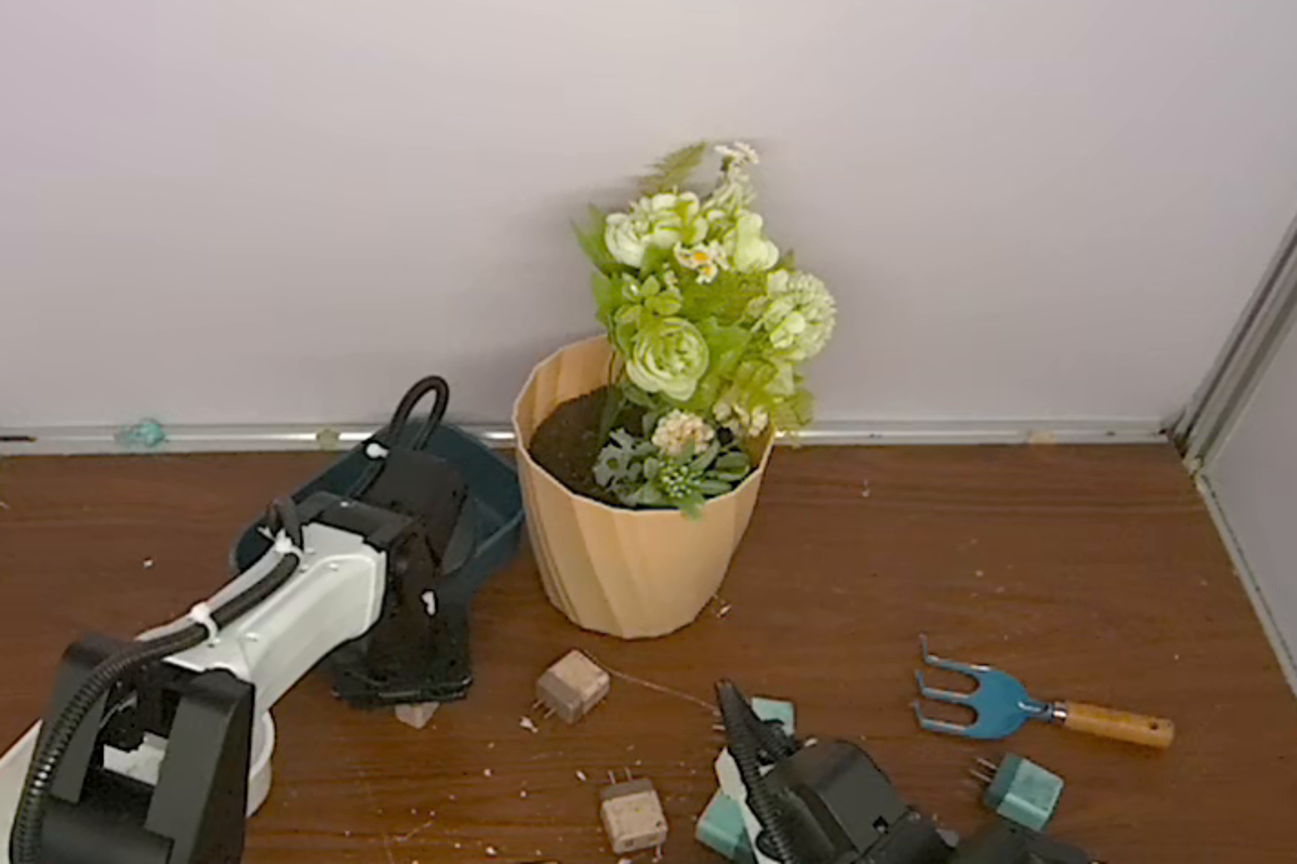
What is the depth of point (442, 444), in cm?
115.7
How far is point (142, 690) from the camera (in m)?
0.628
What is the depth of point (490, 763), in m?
1.018
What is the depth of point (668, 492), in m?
0.944
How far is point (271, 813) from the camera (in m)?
0.992
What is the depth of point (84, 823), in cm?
59.9
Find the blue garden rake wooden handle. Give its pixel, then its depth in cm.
(1003, 704), 104.7 cm
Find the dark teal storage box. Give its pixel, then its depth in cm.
(488, 482), 112.7 cm
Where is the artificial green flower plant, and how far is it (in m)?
(715, 331), 0.921 m
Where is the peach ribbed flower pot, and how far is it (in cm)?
(623, 568), 99.1 cm
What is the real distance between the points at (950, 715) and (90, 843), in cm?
70.0
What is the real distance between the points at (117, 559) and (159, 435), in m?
0.175
